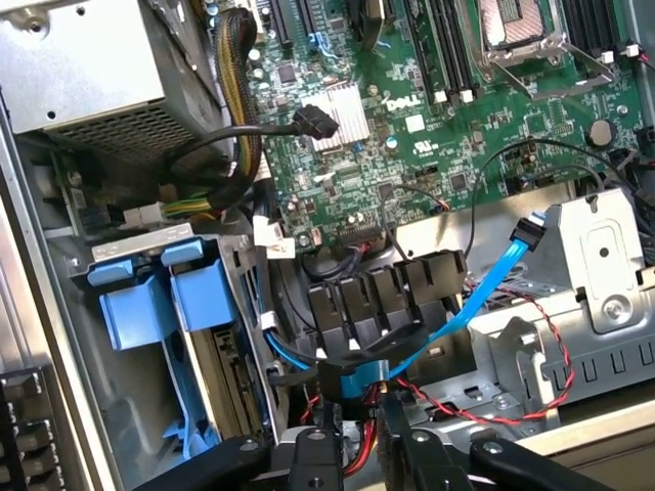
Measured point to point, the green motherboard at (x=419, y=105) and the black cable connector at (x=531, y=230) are 16 cm apart.
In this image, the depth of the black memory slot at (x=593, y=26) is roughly 32 cm.
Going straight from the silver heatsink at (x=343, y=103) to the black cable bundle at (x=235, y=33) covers 10 cm.
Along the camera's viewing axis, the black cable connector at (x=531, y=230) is 21 cm out.
